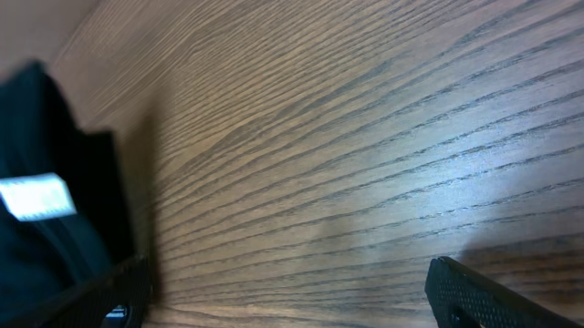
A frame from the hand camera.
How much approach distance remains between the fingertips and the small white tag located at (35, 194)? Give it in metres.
About 0.100 m along the axis.
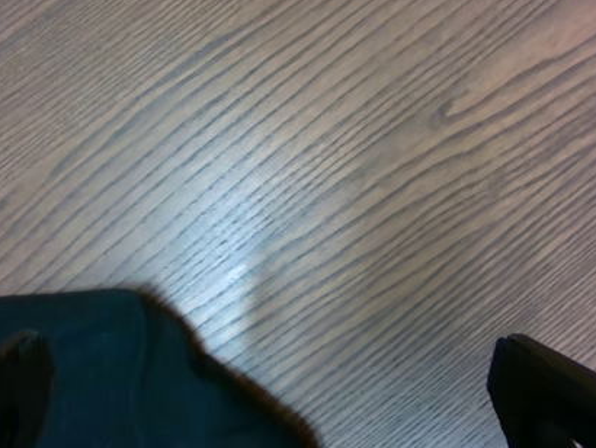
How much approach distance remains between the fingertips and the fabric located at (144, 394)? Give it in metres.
About 0.117 m along the axis.
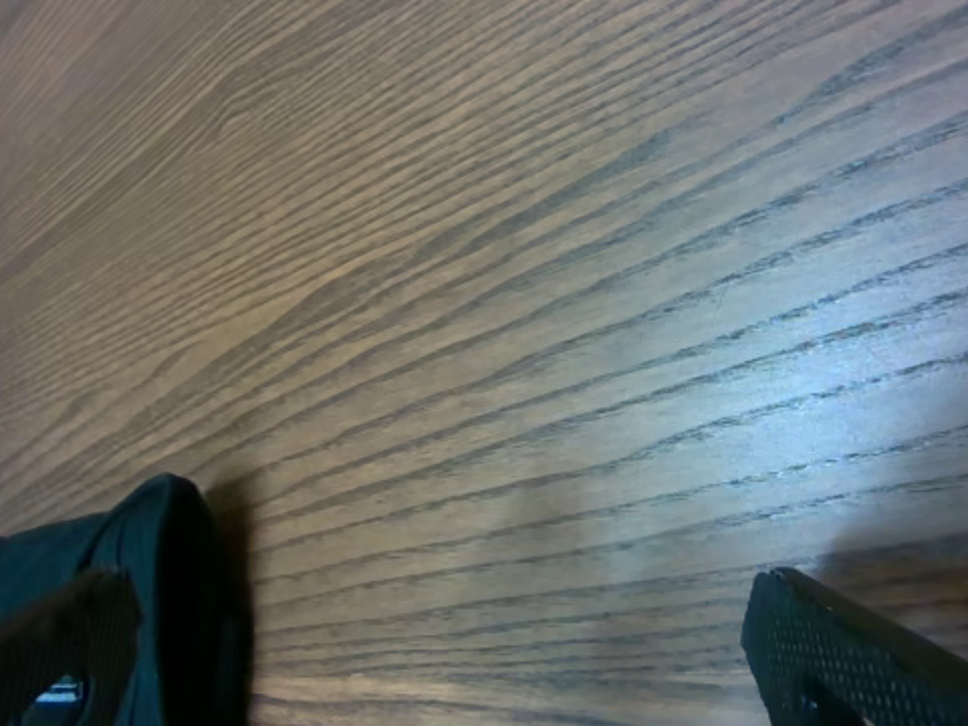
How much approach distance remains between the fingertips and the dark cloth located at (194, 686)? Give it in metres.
About 0.069 m along the axis.
